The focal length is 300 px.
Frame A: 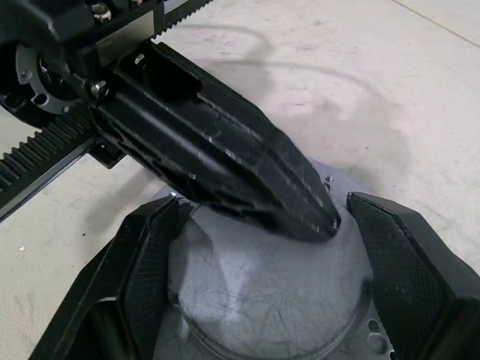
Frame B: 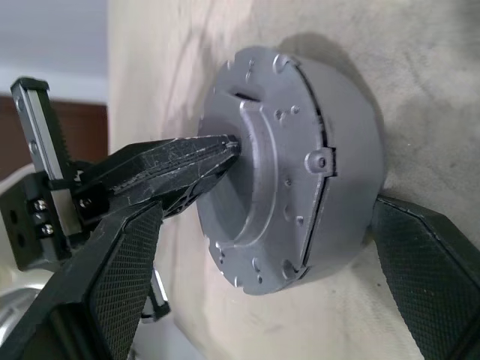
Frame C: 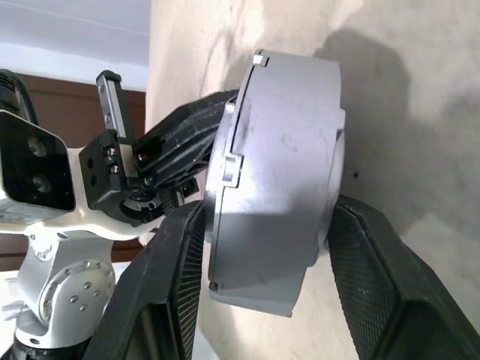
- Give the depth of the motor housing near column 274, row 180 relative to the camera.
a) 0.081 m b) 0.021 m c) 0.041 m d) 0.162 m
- a)
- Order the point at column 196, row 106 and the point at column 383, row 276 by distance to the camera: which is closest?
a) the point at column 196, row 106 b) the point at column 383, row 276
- b)
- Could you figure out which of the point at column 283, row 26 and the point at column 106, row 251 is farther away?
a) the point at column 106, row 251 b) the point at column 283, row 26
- a)
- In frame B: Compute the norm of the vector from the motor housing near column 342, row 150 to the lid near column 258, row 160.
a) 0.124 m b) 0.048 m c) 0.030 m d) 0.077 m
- c)
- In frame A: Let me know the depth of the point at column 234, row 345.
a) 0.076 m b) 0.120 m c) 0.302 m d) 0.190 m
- a)
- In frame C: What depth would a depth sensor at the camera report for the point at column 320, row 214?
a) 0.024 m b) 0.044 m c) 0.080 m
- c)
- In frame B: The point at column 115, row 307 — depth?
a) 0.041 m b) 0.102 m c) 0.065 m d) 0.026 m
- c)
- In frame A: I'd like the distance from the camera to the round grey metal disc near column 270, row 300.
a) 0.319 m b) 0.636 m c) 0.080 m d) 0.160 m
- c)
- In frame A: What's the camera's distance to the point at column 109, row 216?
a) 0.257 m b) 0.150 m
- b)
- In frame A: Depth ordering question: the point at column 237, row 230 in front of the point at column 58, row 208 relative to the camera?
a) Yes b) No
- a)
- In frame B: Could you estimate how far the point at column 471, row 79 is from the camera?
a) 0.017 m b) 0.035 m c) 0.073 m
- c)
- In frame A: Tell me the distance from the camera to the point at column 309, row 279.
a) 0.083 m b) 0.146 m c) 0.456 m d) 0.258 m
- a)
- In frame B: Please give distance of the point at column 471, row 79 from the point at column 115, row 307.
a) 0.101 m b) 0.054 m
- a)
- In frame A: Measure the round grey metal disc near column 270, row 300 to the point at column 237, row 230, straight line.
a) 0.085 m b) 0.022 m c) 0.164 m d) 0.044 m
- b)
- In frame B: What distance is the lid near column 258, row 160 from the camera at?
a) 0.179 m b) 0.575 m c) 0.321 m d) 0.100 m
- d)
